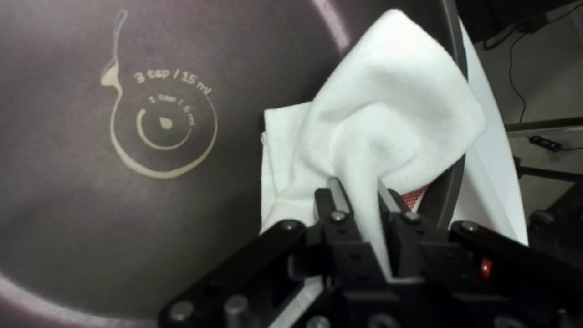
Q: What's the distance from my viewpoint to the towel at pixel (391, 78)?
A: Depth: 156 mm.
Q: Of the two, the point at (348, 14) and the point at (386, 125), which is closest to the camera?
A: The point at (386, 125), it seems.
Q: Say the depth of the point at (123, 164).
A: Depth: 181 mm.
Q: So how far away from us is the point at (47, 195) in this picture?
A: I'd estimate 170 mm.
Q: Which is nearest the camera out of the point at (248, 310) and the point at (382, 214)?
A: The point at (248, 310) sits closer.
